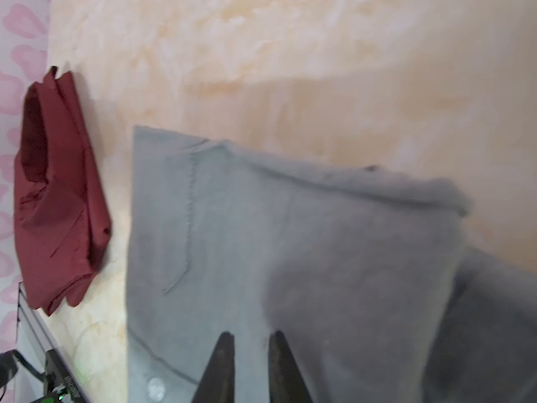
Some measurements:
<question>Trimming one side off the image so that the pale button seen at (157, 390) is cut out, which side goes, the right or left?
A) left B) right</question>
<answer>A)</answer>
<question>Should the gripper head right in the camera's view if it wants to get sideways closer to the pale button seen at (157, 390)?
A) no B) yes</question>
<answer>A)</answer>
